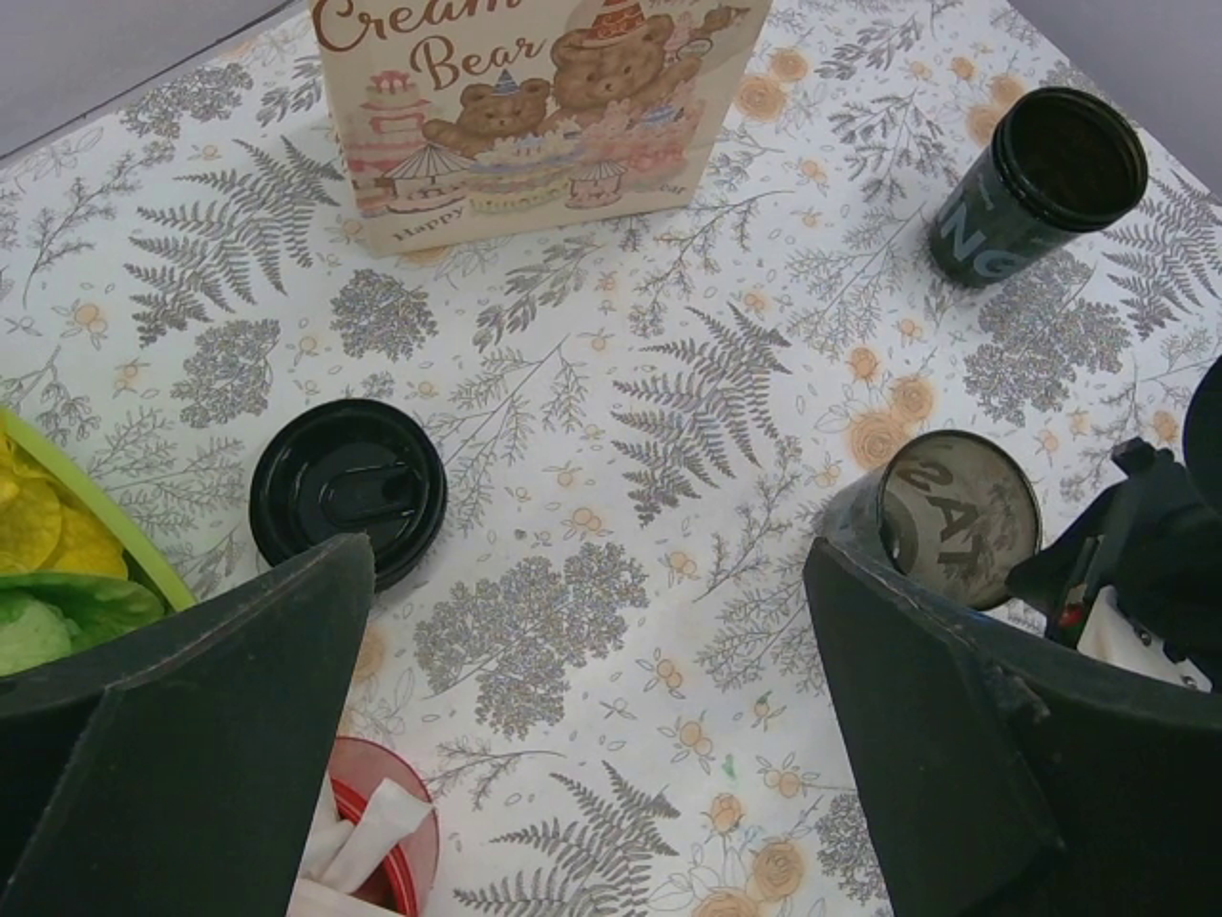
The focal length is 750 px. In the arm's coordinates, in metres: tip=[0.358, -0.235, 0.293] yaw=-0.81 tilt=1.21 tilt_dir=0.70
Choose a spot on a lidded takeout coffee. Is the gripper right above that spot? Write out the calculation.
Lidded takeout coffee: pixel (348, 488)
Where the gripper would land: (511, 658)
Offset right in the picture ≈ -0.086 m
Offset up in the picture ≈ 0.076 m
Picture right, in the arm's axes = (cos(yaw), sin(yaw)) = (cos(-0.81), sin(-0.81)) = (0.689, -0.724)
Picture up, in the arm's axes = (-sin(yaw), cos(yaw)) = (0.724, 0.689)
Move = offset right × picture right + offset up × picture up = -0.086 × (0.689, -0.724) + 0.076 × (0.724, 0.689) = (-0.004, 0.115) m
New position = tip + move = (0.358, -0.235) + (-0.004, 0.115) = (0.354, -0.120) m
Length of the move = √((-0.004)² + 0.115²) = 0.115 m
Lined up (within 0.02 m)? 0.115 ≥ 0.02, so no
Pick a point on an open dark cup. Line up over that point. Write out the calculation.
Open dark cup: pixel (1037, 186)
Where the gripper would land: (511, 658)
Offset right in the picture ≈ 0.295 m
Offset up in the picture ≈ 0.272 m
Picture right, in the arm's axes = (cos(yaw), sin(yaw)) = (cos(-0.81), sin(-0.81)) = (0.689, -0.724)
Picture up, in the arm's axes = (-sin(yaw), cos(yaw)) = (0.724, 0.689)
Move = offset right × picture right + offset up × picture up = 0.295 × (0.689, -0.724) + 0.272 × (0.724, 0.689) = (0.400, -0.026) m
New position = tip + move = (0.358, -0.235) + (0.400, -0.026) = (0.758, -0.261) m
Length of the move = √(0.400² + (-0.026)²) = 0.401 m
Lined up to begin with (within 0.02 m)? 0.401 ≥ 0.02, so no
